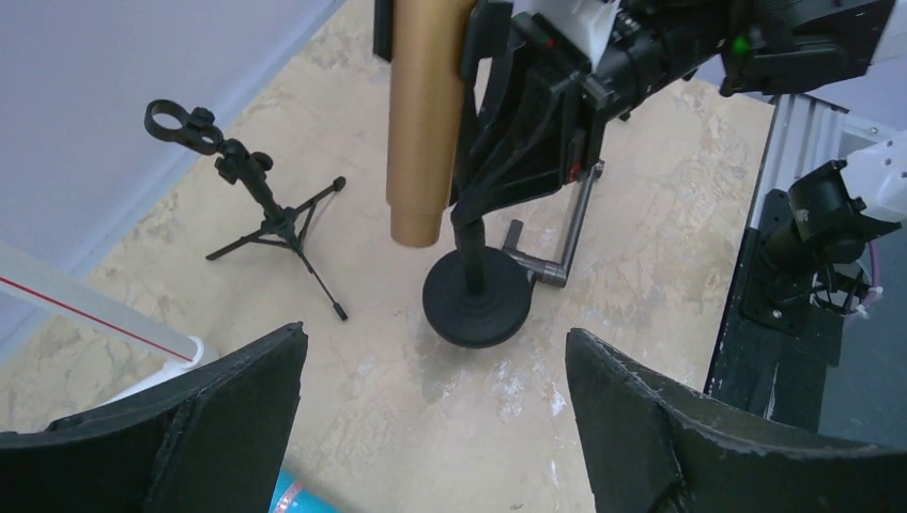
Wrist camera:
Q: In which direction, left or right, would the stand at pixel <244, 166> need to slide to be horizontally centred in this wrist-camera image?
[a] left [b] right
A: b
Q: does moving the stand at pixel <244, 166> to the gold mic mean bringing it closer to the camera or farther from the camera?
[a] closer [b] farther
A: a
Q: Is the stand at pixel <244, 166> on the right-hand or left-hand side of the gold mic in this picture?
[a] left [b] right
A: a
